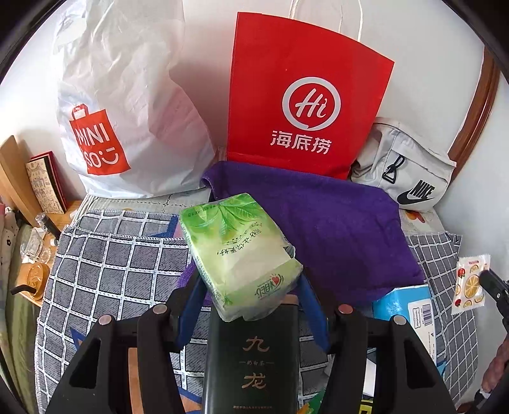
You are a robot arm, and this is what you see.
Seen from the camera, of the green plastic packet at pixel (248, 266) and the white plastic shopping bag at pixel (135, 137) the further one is the white plastic shopping bag.
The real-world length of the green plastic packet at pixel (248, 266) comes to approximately 81 millimetres.
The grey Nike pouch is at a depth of 294 millimetres.
